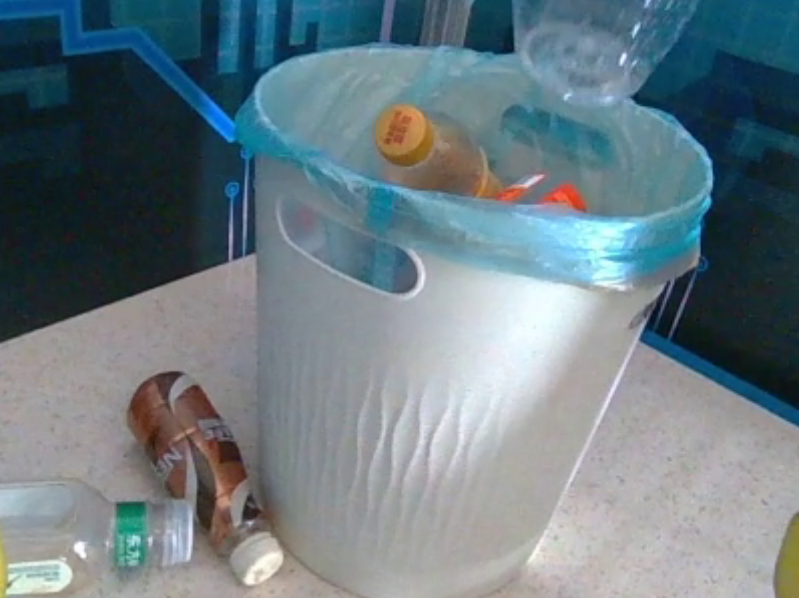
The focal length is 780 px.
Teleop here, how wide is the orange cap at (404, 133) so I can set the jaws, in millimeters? Best guess: 30 millimeters.
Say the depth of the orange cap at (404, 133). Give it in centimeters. I'd say 40.8 centimeters.
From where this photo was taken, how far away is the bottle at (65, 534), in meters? It's 0.469 meters away.
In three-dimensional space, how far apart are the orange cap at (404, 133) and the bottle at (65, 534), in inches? 12.3 inches or so.
